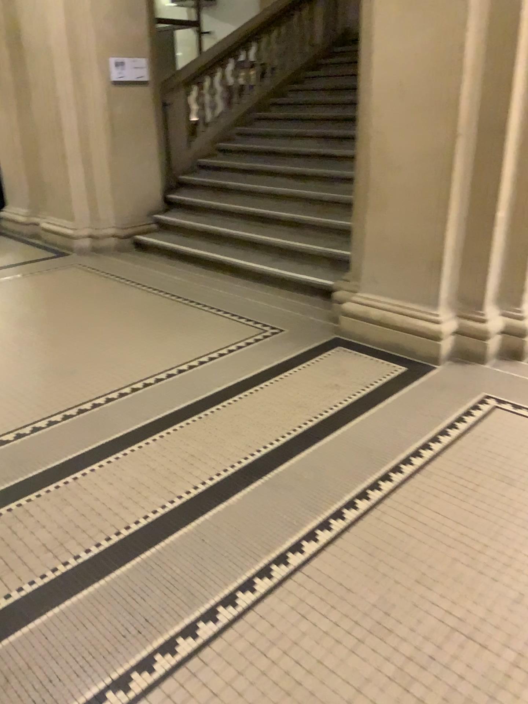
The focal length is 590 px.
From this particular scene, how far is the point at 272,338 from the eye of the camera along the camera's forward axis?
3842mm

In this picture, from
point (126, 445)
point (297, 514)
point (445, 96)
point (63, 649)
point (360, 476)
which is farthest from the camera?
point (445, 96)

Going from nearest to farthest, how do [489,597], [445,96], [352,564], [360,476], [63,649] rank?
[63,649]
[489,597]
[352,564]
[360,476]
[445,96]

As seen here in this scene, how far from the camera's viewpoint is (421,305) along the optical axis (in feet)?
11.4

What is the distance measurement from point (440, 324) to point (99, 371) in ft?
6.55

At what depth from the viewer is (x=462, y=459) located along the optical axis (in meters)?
2.51

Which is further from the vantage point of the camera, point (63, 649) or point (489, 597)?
point (489, 597)

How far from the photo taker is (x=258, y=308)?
174 inches

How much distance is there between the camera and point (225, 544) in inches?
80.4

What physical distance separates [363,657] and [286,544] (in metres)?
0.50

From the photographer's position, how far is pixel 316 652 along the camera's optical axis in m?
1.64

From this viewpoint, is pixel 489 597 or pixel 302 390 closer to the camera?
pixel 489 597

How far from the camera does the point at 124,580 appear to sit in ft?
6.23

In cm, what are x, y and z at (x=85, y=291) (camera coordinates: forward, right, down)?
(482, -146, -43)

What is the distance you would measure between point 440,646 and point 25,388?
97.5 inches

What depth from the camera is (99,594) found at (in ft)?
6.04

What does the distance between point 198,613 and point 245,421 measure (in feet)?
3.86

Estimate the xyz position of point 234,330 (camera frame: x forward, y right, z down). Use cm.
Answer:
(399, -20, -10)

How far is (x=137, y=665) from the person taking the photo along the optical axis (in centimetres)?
161

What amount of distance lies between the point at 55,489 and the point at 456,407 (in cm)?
192

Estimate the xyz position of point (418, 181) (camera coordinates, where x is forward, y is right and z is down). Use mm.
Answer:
(3254, 862, -905)

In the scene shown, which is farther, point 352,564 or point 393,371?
point 393,371

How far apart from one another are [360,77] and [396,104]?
28cm
